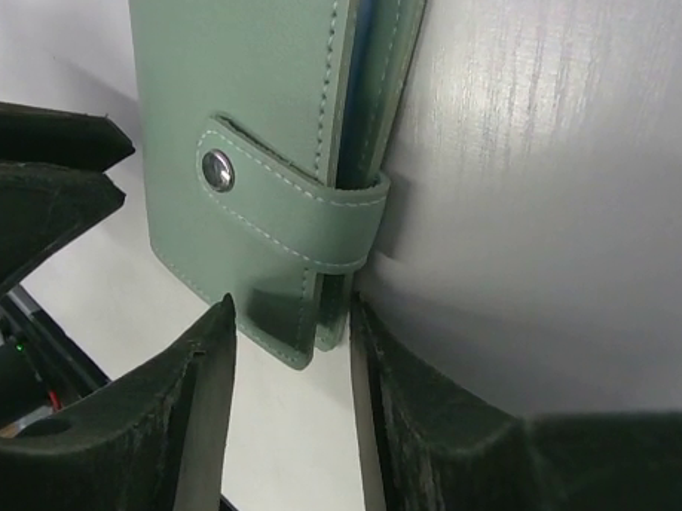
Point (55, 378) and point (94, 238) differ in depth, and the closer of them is point (94, 238).
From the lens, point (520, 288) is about 11.3 cm away.
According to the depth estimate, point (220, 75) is 12.0 cm from the camera.
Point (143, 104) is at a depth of 15.1 cm.
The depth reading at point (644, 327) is 9.9 cm.
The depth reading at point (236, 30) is 11.1 cm.
